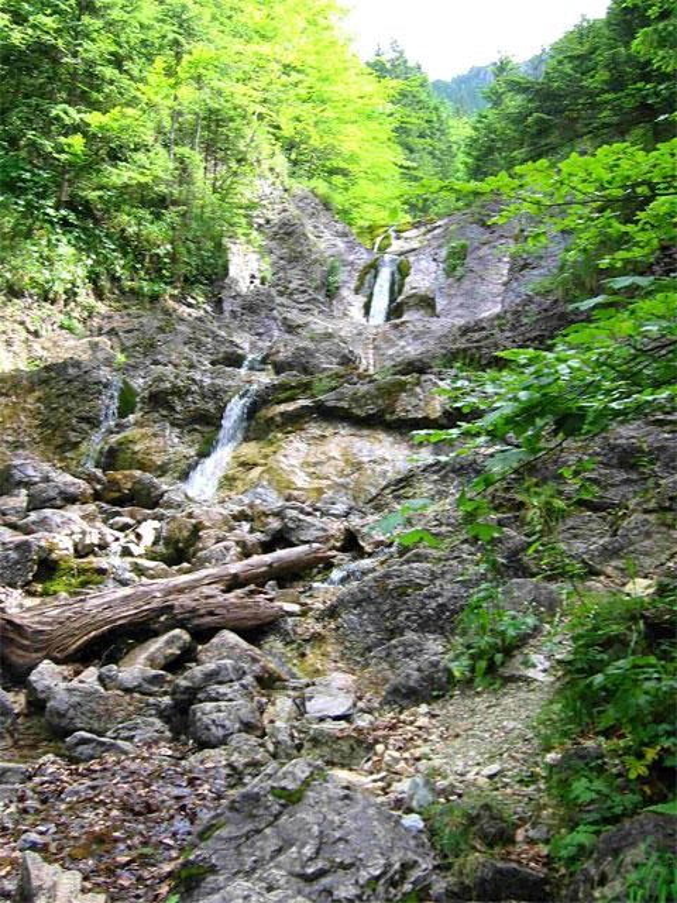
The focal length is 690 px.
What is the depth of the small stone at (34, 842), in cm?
362.7
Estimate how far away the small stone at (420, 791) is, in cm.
354.1
